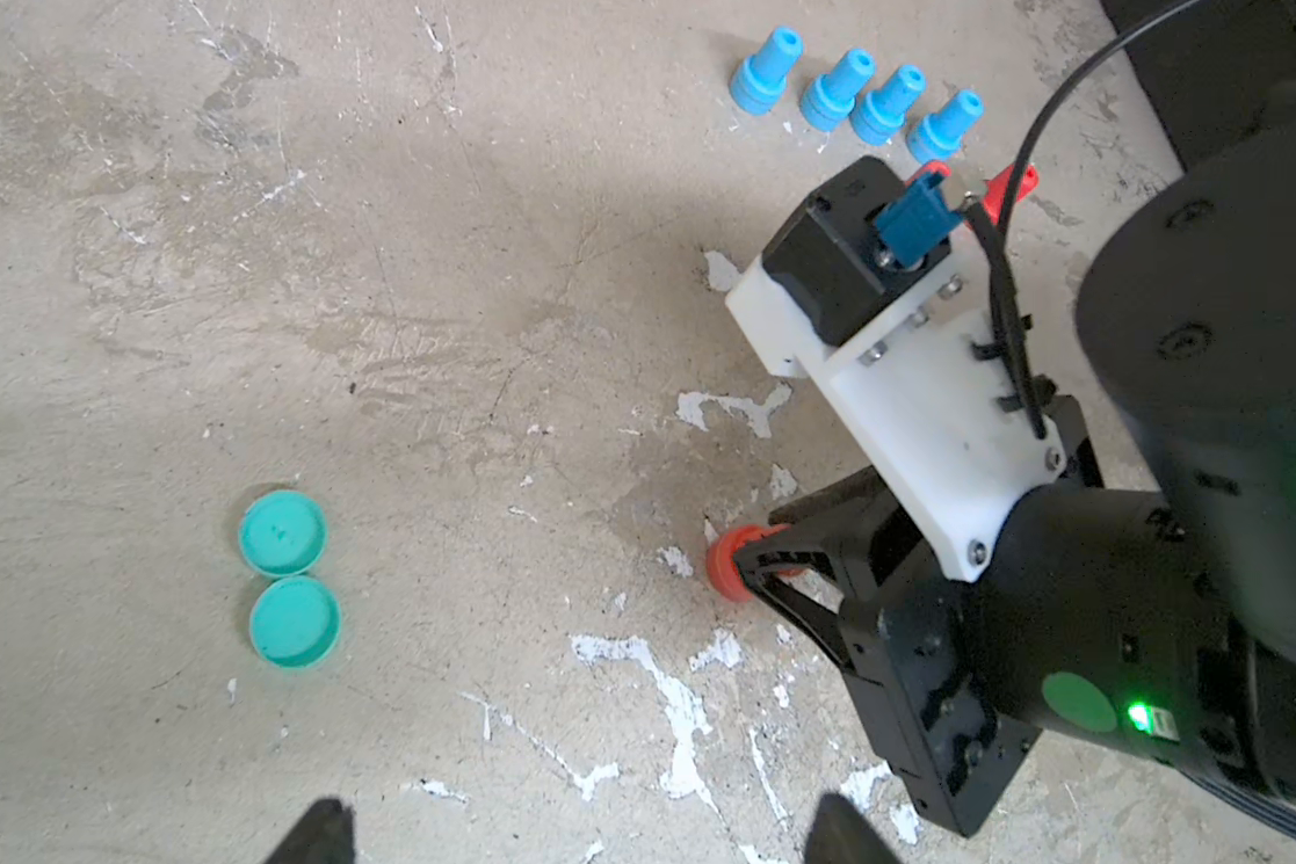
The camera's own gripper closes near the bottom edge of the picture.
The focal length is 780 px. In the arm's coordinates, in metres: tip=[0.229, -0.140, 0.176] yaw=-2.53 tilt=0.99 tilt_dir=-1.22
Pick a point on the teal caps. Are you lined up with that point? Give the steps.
Teal caps: at (283, 541)
Going straight down, the gripper lands at: (386, 834)
Error right in the image ≈ -0.042 m
Error up in the image ≈ 0.080 m
Image right, in the arm's axes = (cos(yaw), sin(yaw)) = (cos(-2.53), sin(-2.53)) = (-0.819, -0.574)
Image up, in the arm's axes = (-sin(yaw), cos(yaw)) = (0.574, -0.819)
Move = error right × image right + error up × image up = -0.042 × (-0.819, -0.574) + 0.080 × (0.574, -0.819) = (0.080, -0.041) m
Target = tip + move = (0.229, -0.140) + (0.080, -0.041) = (0.309, -0.181) m
Distance to move = √(0.080² + (-0.041)²) = 0.090 m
Lined up (within 0.02 m)? 0.090 ≥ 0.02, so no
